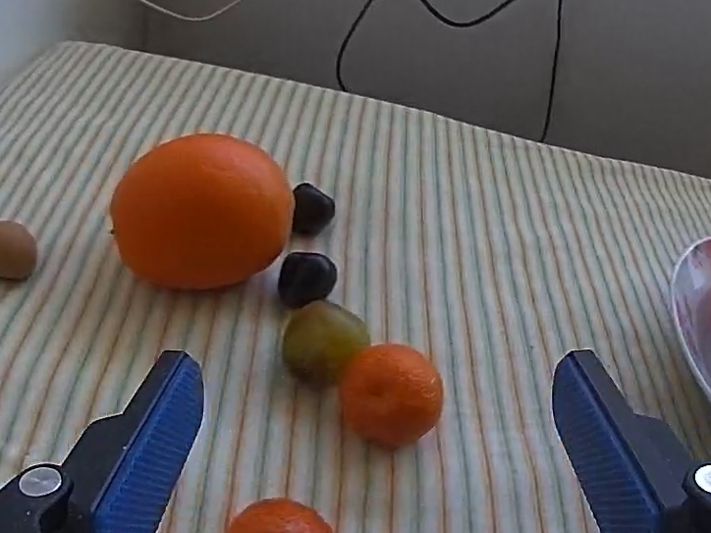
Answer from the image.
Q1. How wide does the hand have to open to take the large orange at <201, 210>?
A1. 7.4cm

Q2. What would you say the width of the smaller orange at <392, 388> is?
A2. 3.6cm

